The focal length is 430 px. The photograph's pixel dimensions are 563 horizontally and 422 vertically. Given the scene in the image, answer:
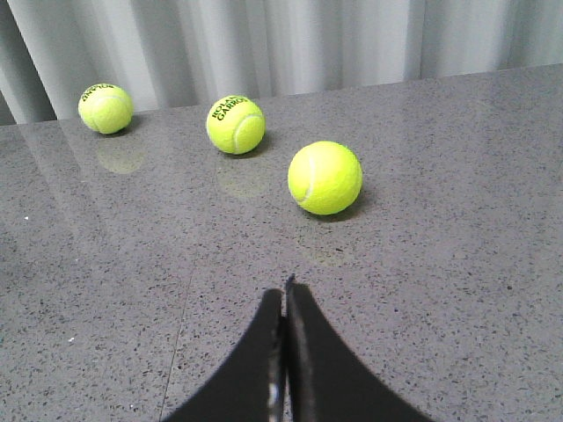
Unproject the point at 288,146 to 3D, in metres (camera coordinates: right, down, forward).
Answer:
(0.012, -0.066, 0.520)

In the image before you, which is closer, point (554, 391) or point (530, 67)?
point (554, 391)

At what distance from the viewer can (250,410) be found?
0.064 meters

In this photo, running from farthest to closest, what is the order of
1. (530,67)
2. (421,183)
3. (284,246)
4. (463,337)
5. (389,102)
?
(530,67) → (389,102) → (421,183) → (284,246) → (463,337)

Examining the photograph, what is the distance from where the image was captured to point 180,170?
1.633 feet

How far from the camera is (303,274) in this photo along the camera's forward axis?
1.122 feet

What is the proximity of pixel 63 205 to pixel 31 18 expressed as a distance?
12.25 inches

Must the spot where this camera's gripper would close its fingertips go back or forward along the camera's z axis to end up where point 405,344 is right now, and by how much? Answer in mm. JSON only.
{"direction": "forward", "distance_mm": 166}

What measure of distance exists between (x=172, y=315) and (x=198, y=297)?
2.3cm

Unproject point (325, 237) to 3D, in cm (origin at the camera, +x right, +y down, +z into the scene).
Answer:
(4.1, 3.2, 37.5)

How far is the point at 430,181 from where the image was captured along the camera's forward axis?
42.9 centimetres

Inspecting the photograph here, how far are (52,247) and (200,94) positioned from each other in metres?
0.361

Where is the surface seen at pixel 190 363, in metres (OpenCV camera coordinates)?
(-0.058, 0.108, 0.288)

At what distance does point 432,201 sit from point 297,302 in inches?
13.03

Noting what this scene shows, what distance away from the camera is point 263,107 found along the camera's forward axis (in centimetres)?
62.5

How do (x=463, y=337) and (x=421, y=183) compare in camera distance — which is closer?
(x=463, y=337)

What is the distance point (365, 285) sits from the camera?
32.7cm

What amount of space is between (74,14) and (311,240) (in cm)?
49.2

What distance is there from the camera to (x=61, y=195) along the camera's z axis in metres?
0.482

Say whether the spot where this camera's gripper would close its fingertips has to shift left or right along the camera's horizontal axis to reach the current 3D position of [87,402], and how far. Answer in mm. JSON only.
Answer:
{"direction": "left", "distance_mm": 122}

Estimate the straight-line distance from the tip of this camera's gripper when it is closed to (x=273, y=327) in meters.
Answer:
0.027

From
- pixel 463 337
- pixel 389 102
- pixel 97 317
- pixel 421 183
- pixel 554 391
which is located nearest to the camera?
pixel 554 391

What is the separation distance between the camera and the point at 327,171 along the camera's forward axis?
36.7cm

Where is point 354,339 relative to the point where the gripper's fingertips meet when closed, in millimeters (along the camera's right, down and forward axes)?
(47, 60, 173)

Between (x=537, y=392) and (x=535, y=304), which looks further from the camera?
(x=535, y=304)

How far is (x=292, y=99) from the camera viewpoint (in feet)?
2.092

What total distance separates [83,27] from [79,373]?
51.2 cm
